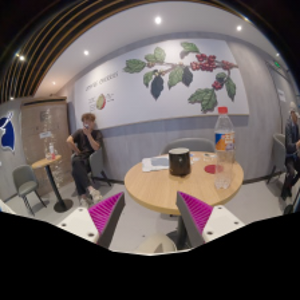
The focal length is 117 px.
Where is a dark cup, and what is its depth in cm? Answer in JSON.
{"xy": [178, 162], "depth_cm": 44.1}
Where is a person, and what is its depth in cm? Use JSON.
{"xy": [86, 147], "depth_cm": 171.6}
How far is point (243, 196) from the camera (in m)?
1.108
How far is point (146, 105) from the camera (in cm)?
149.3
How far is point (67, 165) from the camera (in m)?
2.146
